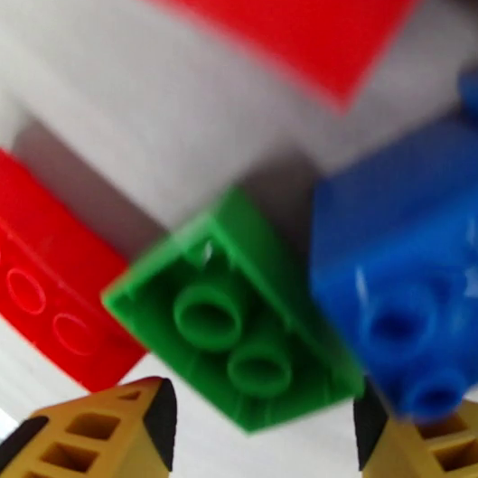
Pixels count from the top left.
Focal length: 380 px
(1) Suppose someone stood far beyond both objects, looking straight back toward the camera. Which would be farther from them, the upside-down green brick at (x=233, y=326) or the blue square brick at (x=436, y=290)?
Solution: the blue square brick
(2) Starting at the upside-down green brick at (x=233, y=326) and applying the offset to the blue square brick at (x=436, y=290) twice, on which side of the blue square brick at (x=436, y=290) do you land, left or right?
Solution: right
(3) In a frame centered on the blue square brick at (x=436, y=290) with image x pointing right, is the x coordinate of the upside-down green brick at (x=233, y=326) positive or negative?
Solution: negative
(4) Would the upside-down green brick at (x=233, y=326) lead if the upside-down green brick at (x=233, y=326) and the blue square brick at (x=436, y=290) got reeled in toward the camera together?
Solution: no
